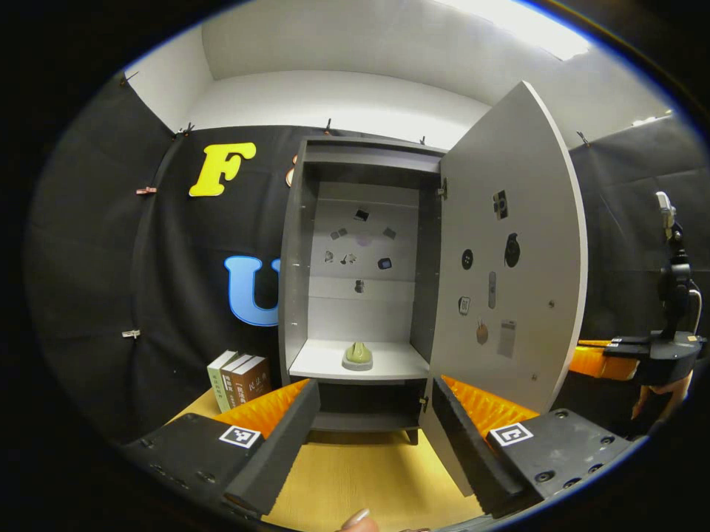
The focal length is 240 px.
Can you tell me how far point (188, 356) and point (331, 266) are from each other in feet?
2.69

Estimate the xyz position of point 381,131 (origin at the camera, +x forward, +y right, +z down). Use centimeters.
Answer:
(103.4, 12.5, -78.7)

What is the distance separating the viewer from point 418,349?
2.192 ft

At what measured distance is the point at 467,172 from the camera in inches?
15.57

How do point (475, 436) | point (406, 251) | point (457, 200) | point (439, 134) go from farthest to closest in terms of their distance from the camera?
point (439, 134) → point (406, 251) → point (457, 200) → point (475, 436)

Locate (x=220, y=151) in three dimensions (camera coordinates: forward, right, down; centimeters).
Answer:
(86.3, -65.1, -61.4)

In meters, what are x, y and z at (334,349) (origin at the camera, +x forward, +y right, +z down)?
(0.682, -0.065, 0.288)

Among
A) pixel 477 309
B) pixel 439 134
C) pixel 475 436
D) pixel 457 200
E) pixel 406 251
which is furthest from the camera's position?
pixel 439 134

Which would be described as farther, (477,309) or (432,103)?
(432,103)

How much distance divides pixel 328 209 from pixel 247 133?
2.207ft

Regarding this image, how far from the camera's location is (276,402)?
114mm

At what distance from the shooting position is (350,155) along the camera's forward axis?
0.54 m

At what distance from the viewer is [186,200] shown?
0.83m

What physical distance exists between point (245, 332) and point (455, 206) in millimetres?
914

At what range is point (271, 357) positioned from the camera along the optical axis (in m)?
0.88

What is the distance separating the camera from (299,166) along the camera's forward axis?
0.51m

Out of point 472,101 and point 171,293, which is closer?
point 171,293

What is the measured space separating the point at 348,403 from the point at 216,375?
0.41m

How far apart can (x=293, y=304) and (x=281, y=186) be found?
0.63 meters

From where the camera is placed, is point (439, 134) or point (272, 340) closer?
point (272, 340)

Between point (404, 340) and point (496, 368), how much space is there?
0.53 meters

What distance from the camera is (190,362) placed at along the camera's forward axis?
2.629 ft

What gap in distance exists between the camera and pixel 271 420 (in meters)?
0.09
